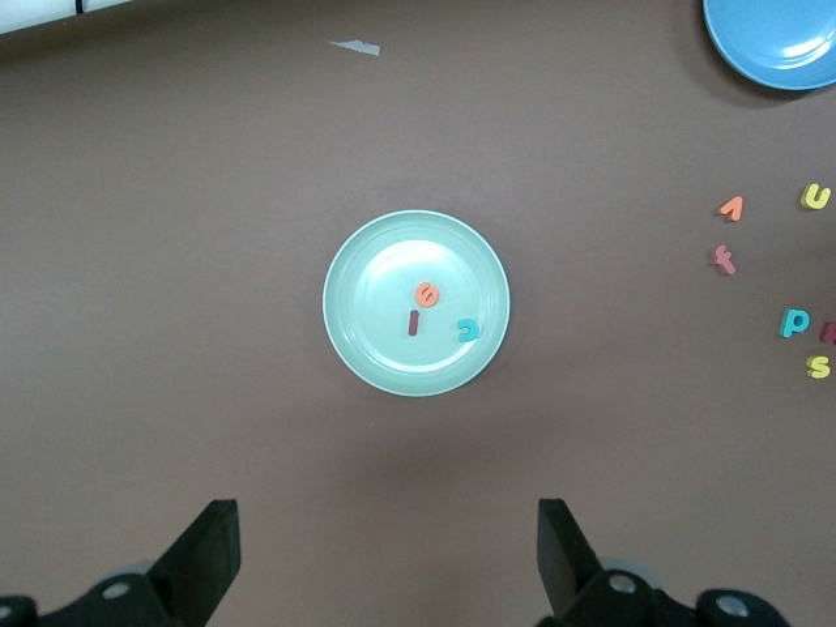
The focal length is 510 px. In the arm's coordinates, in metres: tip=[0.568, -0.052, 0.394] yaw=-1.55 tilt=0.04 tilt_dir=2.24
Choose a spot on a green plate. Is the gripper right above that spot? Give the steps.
Green plate: pixel (379, 261)
Spot straight below the gripper: (424, 336)
Gap right in the picture ≈ -0.047 m
Gap up in the picture ≈ 0.081 m
Picture right, in the arm's axes = (cos(yaw), sin(yaw)) = (cos(-1.55), sin(-1.55)) = (0.021, -1.000)
Picture up, in the arm's axes = (-sin(yaw), cos(yaw)) = (1.000, 0.021)
Move = gap right × picture right + gap up × picture up = -0.047 × (0.021, -1.000) + 0.081 × (1.000, 0.021) = (0.080, 0.049) m
Target = tip + move = (0.568, -0.052) + (0.080, 0.049) = (0.648, -0.003) m
Distance to move = √(0.080² + 0.049²) = 0.094 m
Lined up (within 0.02 m)? 0.094 ≥ 0.02, so no
